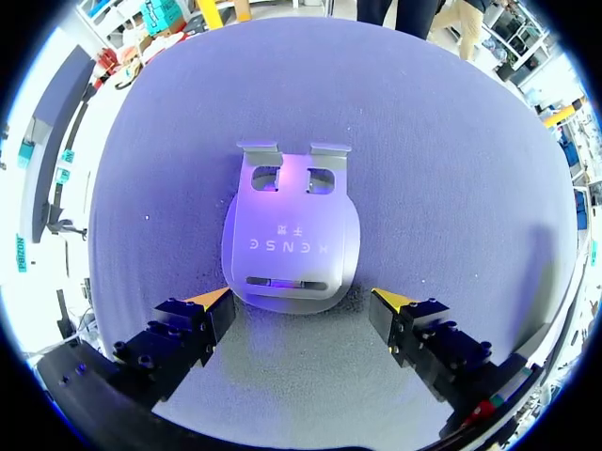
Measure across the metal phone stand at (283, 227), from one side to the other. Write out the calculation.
True size ≈ 8.3 cm
Opposite edges: (224, 225), (359, 231)
Size in the image = √((359 - 224)² + (231 - 225)²) = 135 px
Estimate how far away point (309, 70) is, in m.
0.132
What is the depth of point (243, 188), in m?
0.103
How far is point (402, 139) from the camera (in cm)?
12.5
